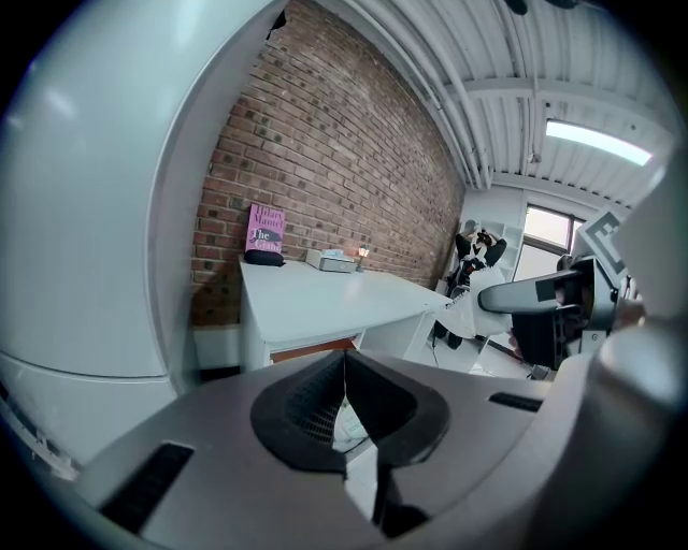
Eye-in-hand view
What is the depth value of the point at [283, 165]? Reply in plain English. Approximately 25.7 inches.
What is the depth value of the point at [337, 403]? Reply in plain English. Approximately 3.7 inches.
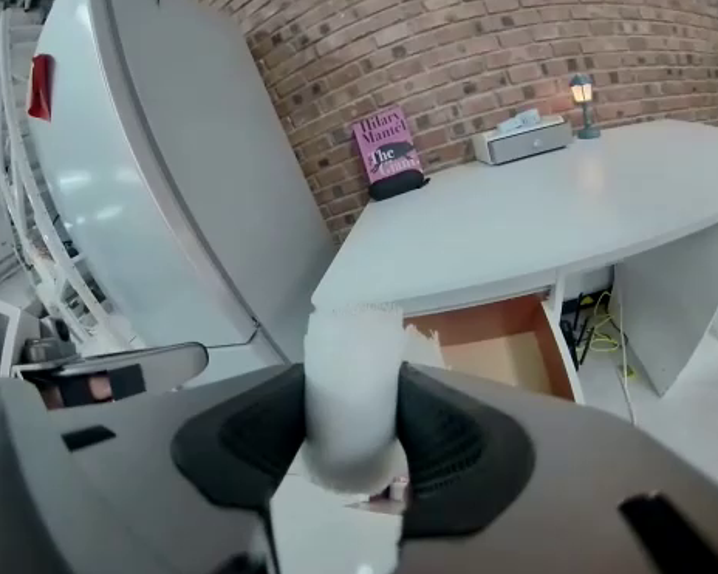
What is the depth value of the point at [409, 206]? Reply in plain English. Approximately 19.9 inches.
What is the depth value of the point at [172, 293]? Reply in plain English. Approximately 13.8 inches.
